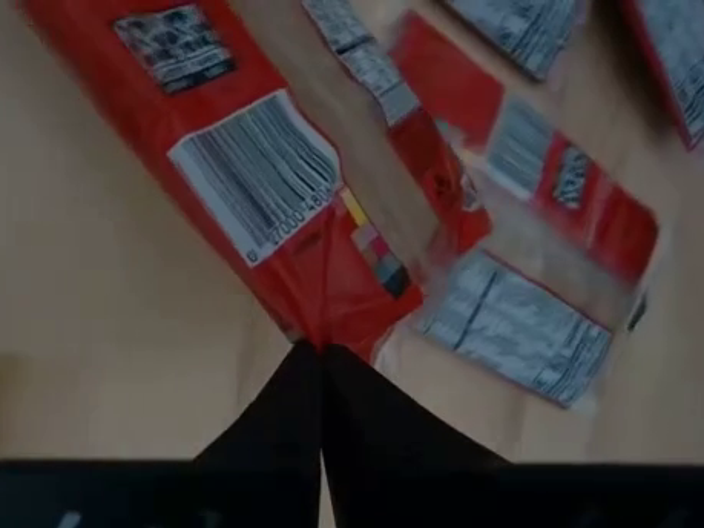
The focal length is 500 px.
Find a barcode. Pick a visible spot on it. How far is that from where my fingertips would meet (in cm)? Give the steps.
Where the fingertips would meet: pixel (325, 368), depth: about 11.0 cm
Barcode: pixel (256, 163), depth: about 10.9 cm
Ahead = object depth - fingertip depth = 10.9 - 11.0 = -0.1 cm
Right of the fingertips: about -1.5 cm
Down from the fingertips: about -4.5 cm
Total distance = sqrt(ahead^2 + right^2 + down^2) = sqrt((-0.1)^2 + (-1.5)^2 + (-4.5)^2) = 4.7 cm
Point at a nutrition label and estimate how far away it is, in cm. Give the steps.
Location: (499, 321)
Opposite edges: (495, 369), (543, 289)
Size in the image = sqrt((543 - 495)^2 + (369 - 289)^2) = 93 px
Real size: about 3.8 cm
Depth = focal length * real size / size in the image = 500 * 3.8 / 93 = 20.4 cm
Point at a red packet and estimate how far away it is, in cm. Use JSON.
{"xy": [181, 82], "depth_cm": 10.4}
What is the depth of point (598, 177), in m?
0.211
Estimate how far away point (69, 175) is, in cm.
14.3
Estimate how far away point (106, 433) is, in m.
0.154
